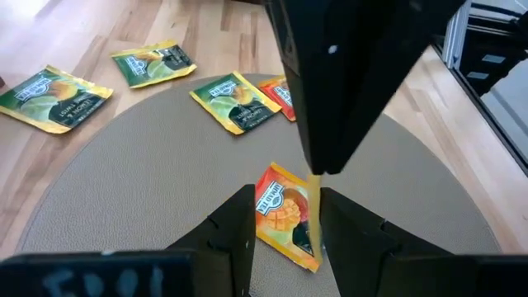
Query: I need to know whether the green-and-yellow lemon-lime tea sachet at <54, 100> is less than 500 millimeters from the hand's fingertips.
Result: yes
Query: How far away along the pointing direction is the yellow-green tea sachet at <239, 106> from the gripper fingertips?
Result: 18.4 centimeters
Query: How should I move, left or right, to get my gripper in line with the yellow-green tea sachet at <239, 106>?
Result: left
